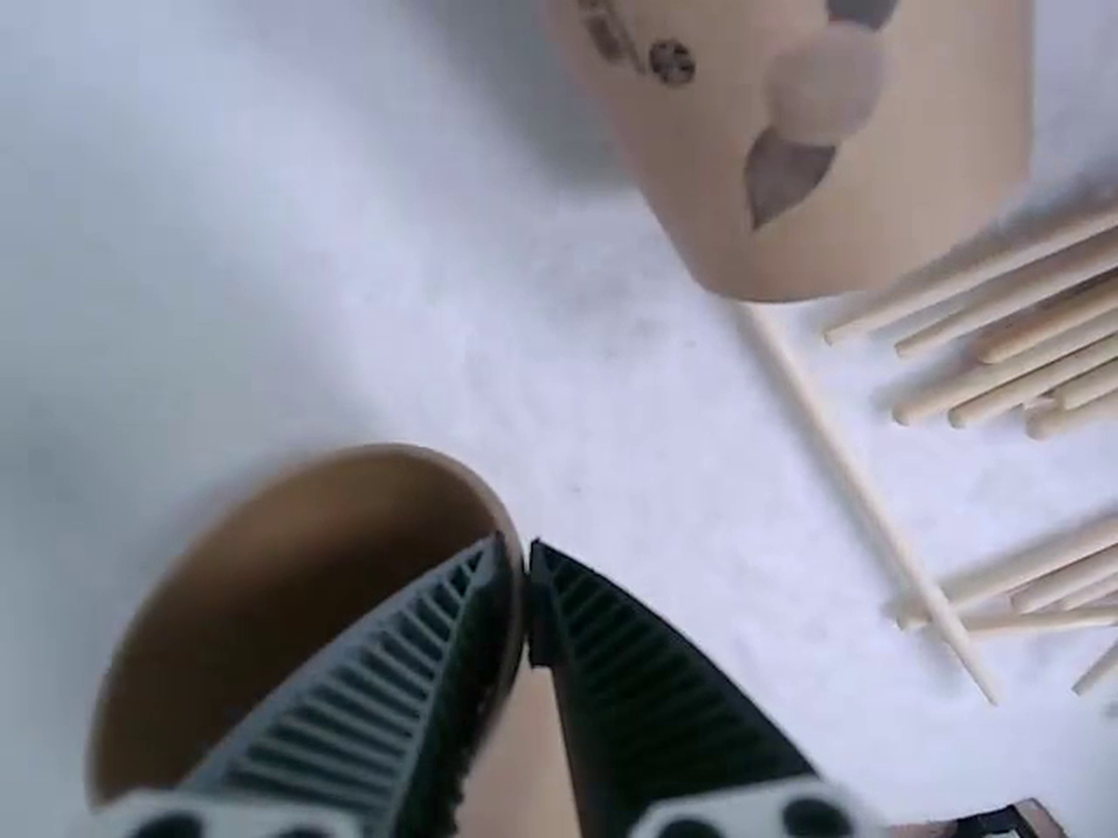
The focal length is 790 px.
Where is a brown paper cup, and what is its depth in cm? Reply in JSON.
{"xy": [816, 147], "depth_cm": 9.1}
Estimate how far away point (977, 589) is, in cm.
20.1
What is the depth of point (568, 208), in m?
0.150
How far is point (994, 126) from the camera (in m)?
0.095
